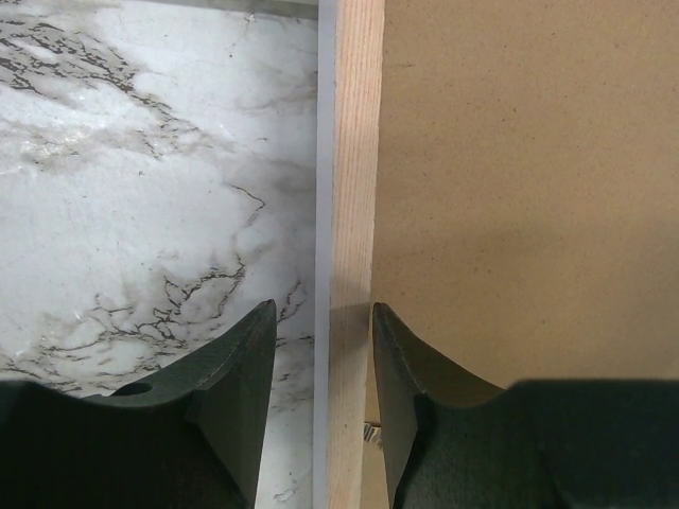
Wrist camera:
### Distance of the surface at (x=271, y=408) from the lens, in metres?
approximately 0.182 metres

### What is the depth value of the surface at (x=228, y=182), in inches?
approximately 6.3 inches

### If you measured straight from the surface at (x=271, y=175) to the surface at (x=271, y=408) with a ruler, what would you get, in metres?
approximately 0.100 metres

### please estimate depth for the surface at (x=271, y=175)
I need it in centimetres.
approximately 16.3 centimetres

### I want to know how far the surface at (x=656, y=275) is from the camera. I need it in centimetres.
approximately 19.9 centimetres

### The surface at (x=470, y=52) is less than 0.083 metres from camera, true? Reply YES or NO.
NO

